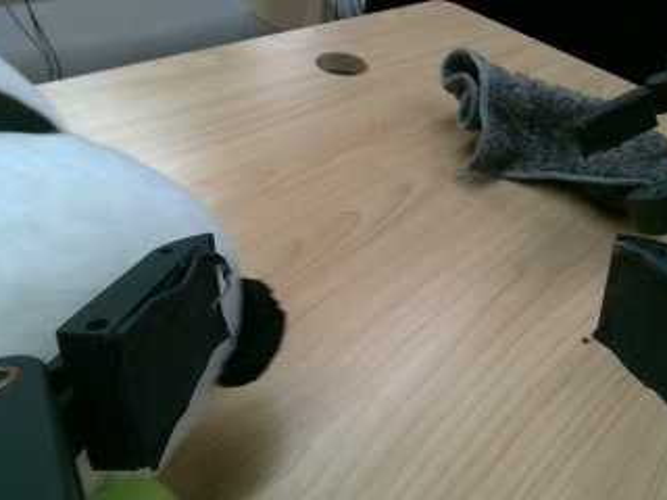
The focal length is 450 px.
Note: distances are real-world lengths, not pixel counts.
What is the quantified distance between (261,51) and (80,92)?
160mm

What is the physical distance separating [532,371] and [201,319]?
179mm

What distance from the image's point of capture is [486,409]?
0.197m

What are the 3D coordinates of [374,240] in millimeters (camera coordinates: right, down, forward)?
(24, -6, 266)

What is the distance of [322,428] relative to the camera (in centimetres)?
18.8

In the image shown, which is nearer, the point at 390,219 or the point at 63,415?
the point at 63,415

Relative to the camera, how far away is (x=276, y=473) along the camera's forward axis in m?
0.175

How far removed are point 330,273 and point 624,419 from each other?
15.7cm

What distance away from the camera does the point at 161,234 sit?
0.126m

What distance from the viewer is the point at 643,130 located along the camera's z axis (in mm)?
232

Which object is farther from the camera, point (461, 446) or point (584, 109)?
point (584, 109)

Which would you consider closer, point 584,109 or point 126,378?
point 126,378

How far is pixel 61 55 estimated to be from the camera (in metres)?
1.358

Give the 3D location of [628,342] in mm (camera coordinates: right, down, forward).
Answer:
(57, 18, 84)

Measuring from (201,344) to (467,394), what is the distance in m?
0.150

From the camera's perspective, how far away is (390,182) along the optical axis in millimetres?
305

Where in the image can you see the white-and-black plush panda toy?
(17, 240)

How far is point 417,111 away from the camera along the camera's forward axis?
14.73 inches
